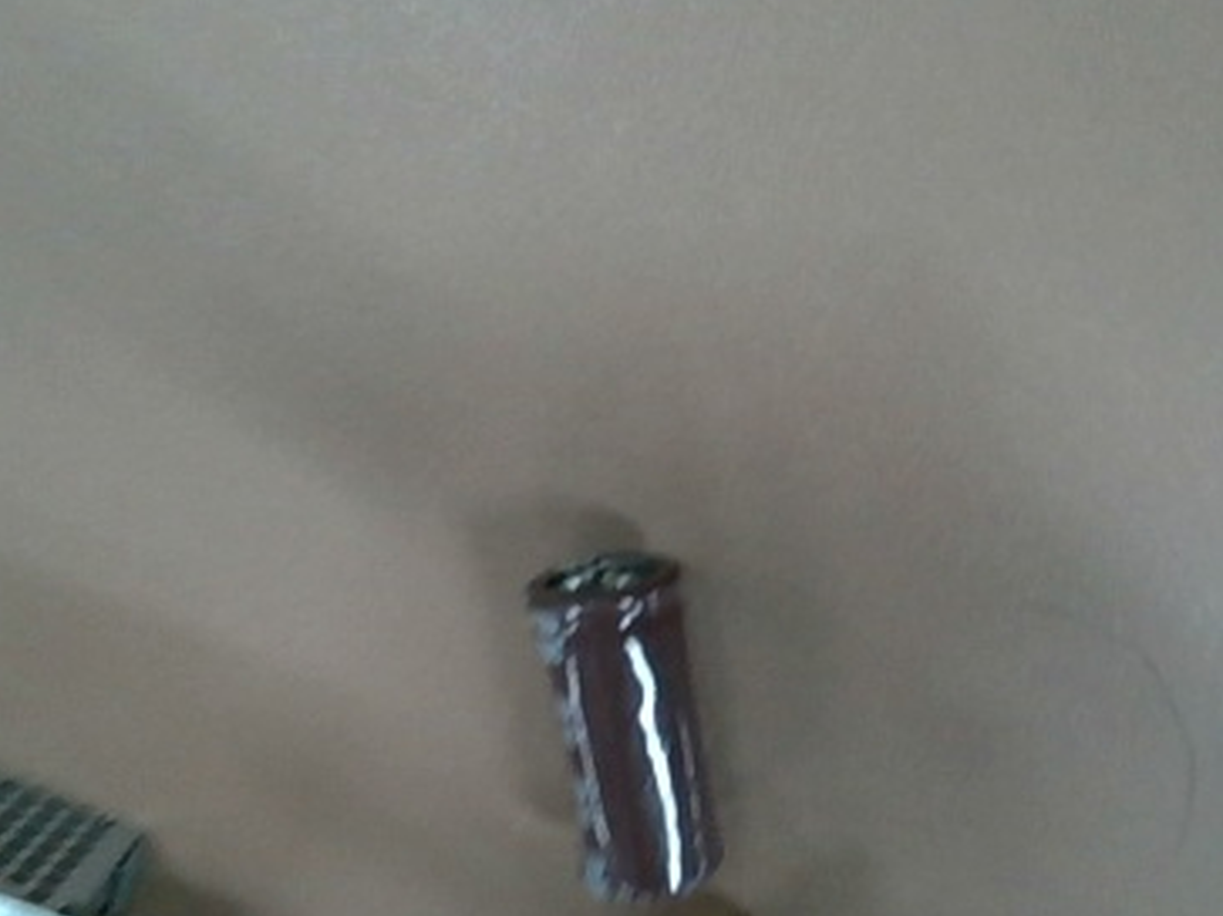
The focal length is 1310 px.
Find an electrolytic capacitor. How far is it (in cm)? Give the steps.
Location: (604, 611)
Endpoints: (599, 558), (649, 897)
Apparent size = √((649 - 599)² + (897 - 558)²) = 343 px
Physical size ≈ 6.6 cm
Distance from the camera = focal length × physical size / apparent size = 1310 × 6.6 / 343 = 25.2 cm
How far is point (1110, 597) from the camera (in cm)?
26.0
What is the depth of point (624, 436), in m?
0.251
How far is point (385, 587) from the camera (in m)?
0.260
